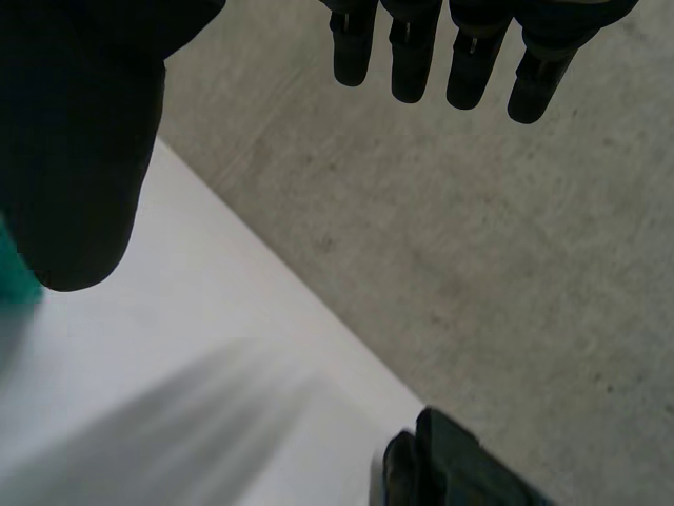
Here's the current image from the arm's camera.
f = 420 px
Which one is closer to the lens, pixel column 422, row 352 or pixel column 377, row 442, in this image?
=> Pixel column 377, row 442
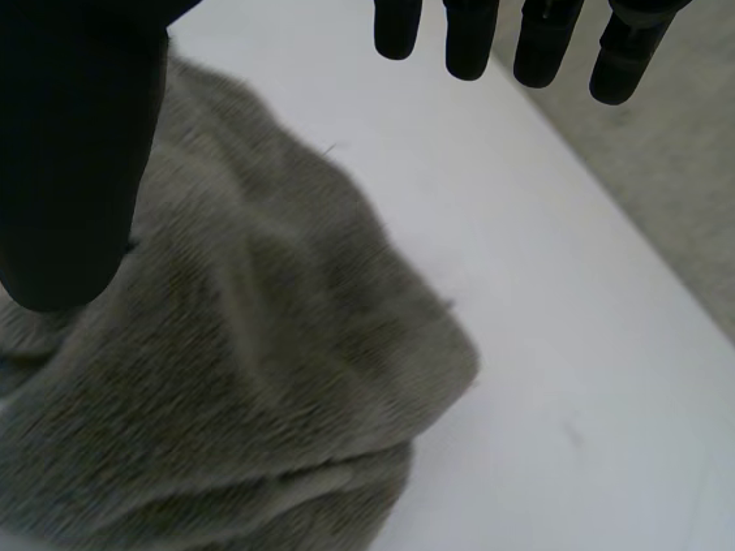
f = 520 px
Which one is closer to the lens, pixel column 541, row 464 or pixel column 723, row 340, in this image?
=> Pixel column 541, row 464
